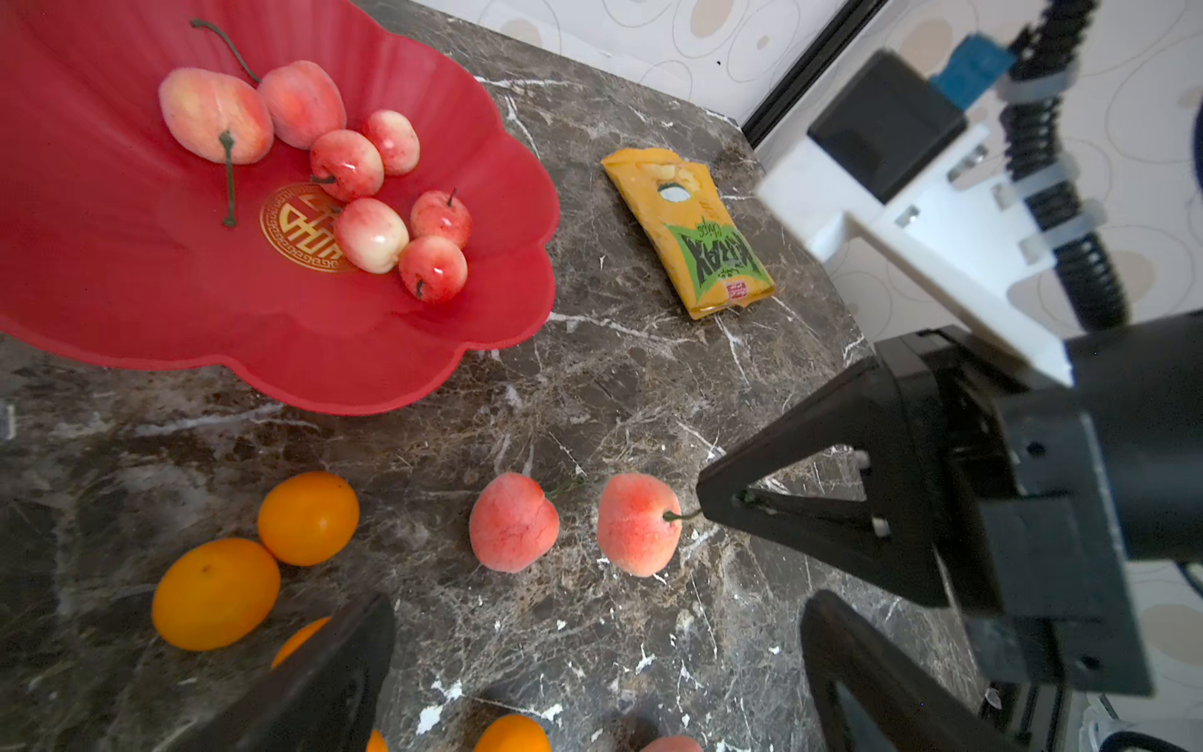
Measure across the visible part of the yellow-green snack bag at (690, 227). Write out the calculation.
Actual span ≈ 18.0 cm
Edges: (645, 149), (735, 304)
Span in pixels = √((735 - 645)² + (304 - 149)²) = 179 px
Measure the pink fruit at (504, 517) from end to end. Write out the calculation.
Actual span ≈ 3.7 cm
Edges: (484, 490), (536, 558)
Span in pixels = √((536 - 484)² + (558 - 490)²) = 86 px
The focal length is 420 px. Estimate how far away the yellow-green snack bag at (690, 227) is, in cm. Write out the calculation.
Distance from the camera = focal length · actual span / span in pixels = 420 · 18.0 / 179 = 42.2 cm
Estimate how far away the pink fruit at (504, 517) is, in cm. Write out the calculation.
Distance from the camera = focal length · actual span / span in pixels = 420 · 3.7 / 86 = 18.1 cm
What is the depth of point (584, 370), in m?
0.298
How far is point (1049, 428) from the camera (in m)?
0.085
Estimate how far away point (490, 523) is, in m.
0.191
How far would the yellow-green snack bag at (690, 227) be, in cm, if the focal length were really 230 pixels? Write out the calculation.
Distance from the camera = focal length · actual span / span in pixels = 230 · 18.0 / 179 = 23.1 cm
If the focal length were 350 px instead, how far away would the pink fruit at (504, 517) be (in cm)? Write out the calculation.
Distance from the camera = focal length · actual span / span in pixels = 350 · 3.7 / 86 = 15.1 cm
